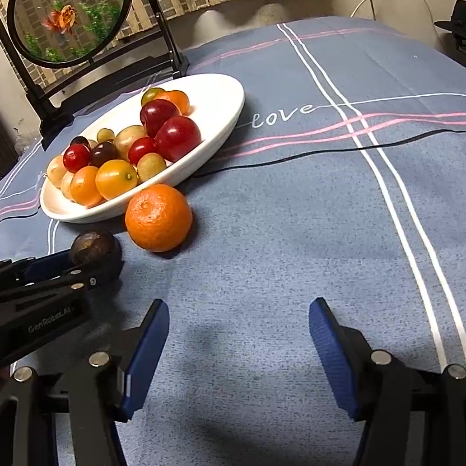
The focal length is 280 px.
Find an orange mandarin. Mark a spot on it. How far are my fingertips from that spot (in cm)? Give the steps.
Where the fingertips would meet: at (243, 310), depth ≈ 12.9 cm
Orange mandarin: at (158, 219), depth ≈ 16.6 cm
Ahead = object depth − fingertip depth = 16.6 − 12.9 = 3.7 cm
Right of the fingertips ≈ -5.2 cm
Down from the fingertips ≈ -4.5 cm
Straight-line distance = √(ahead² + right² + down²) = √(3.7² + (-5.2)² + (-4.5)²) = 7.8 cm
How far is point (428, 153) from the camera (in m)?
0.165
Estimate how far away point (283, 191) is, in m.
0.188
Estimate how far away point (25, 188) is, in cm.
37.7
